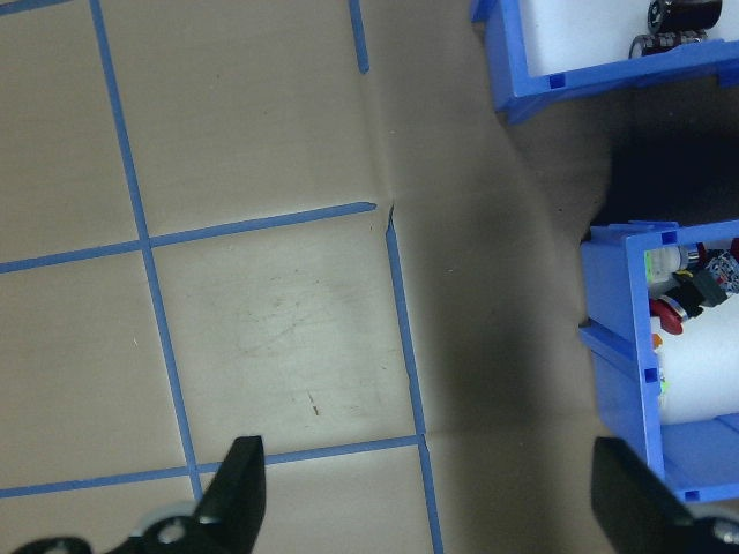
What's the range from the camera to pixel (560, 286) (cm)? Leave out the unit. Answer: 50.7
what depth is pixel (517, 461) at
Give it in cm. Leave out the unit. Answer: 53.0
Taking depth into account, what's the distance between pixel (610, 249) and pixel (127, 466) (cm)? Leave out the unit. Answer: 51.1
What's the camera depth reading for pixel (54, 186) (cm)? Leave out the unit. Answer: 52.5
